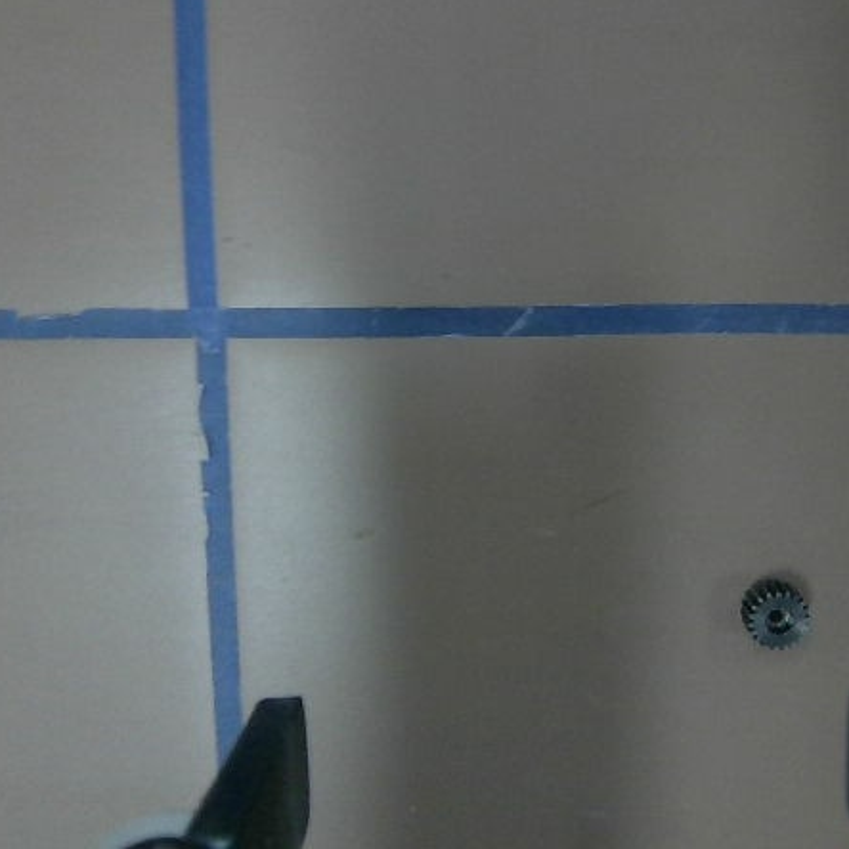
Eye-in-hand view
How far does the small black toothed bearing gear lie from the point of view of this shot?
(A) 31 centimetres
(B) 14 centimetres
A
How far apart sideways are the gripper tips and the small black toothed bearing gear, and in what direction?
(A) right: 8 centimetres
(B) left: 8 centimetres
A
